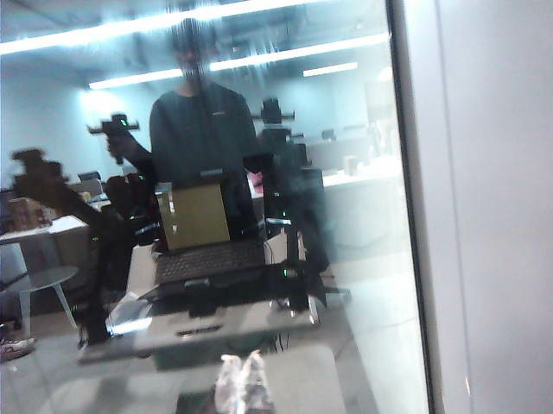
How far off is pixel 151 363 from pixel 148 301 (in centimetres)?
33.7

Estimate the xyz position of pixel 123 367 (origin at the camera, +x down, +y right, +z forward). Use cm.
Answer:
(44.3, -42.9, 107.5)

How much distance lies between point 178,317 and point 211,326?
144mm

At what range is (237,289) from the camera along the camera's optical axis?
1.289m

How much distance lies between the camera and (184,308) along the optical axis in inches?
50.60

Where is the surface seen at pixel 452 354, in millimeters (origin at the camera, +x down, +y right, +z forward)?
(185, 212, 491)

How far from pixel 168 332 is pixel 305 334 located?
41.0 centimetres

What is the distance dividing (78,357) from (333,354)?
76.2 centimetres

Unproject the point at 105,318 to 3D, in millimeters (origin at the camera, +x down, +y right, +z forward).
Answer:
(342, -531, 1194)

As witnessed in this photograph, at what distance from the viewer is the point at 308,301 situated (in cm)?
118.4

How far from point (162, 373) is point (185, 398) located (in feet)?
0.461

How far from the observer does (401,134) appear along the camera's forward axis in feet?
1.602

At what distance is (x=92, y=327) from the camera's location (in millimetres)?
1168

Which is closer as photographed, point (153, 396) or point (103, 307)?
point (153, 396)

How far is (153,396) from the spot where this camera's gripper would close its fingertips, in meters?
0.977

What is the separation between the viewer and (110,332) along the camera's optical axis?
1211 mm

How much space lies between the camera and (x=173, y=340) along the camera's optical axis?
44.36 inches

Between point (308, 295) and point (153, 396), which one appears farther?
point (308, 295)

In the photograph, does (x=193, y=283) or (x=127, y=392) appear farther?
(x=193, y=283)

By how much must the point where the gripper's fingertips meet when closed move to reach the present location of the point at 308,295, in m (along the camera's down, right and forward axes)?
(0.237, 0.090, 1.100)

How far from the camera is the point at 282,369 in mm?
961

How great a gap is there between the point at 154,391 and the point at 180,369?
0.289 feet

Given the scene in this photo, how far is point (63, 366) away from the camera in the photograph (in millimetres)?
1134
